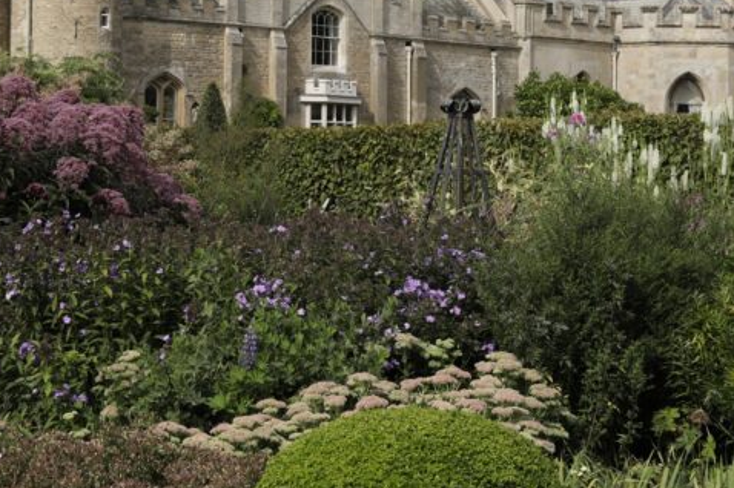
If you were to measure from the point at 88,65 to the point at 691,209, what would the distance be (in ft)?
72.3

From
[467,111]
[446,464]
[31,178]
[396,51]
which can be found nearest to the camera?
[446,464]

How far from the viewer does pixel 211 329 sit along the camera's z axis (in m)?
11.3

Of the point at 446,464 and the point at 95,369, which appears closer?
the point at 446,464

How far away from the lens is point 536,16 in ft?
169

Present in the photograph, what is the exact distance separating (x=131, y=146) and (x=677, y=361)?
4871 mm

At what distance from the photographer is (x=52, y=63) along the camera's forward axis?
3819 centimetres

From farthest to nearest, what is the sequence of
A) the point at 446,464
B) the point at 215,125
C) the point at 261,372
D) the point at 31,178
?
1. the point at 215,125
2. the point at 31,178
3. the point at 261,372
4. the point at 446,464

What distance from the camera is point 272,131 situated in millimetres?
28672

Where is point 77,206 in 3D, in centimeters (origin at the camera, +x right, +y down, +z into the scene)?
(-217, -28, 1364)

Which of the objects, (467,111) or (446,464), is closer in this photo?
(446,464)

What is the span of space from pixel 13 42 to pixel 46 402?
106 ft

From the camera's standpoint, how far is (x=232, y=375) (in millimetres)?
10594

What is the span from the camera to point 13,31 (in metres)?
42.1

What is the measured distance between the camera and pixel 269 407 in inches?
399

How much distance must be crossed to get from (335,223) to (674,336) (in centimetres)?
323

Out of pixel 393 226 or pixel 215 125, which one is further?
pixel 215 125

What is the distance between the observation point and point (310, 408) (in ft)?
32.6

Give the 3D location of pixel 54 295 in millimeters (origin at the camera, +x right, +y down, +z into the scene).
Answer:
(-1987, 325, 11602)

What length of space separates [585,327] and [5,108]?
4942mm

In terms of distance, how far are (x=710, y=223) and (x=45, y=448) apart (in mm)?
5158

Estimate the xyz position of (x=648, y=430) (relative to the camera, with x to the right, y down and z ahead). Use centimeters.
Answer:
(184, 122, 1191)

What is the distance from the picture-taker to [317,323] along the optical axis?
11.1 m
